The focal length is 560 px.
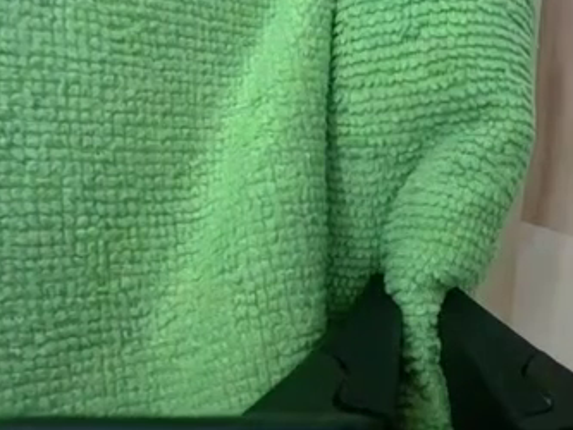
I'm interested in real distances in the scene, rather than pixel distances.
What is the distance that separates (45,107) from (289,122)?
0.040 meters

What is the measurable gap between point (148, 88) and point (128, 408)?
5.6cm

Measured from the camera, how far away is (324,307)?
101mm

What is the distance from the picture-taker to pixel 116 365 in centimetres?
10.2

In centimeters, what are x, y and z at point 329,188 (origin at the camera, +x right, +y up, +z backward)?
(0.9, 0.5, -10.7)

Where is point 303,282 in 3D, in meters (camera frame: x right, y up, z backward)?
(0.003, -0.012, -0.099)

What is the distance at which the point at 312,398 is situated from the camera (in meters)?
0.062

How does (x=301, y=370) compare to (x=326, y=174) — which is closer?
(x=301, y=370)

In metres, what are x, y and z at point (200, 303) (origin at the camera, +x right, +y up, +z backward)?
(-0.015, -0.016, -0.103)

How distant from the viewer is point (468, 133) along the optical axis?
0.324ft

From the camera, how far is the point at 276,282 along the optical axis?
0.099 meters

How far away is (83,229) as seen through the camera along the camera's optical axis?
0.100 meters

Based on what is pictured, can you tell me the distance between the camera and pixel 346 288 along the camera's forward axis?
102mm

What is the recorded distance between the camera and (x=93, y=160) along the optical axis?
10.1cm

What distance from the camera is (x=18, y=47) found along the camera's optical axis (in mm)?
97

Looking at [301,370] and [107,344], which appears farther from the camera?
[107,344]

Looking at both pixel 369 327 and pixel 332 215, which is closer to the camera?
pixel 369 327

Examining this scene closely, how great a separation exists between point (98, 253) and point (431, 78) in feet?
0.217

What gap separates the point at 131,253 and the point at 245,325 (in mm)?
24

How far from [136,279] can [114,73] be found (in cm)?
3.6
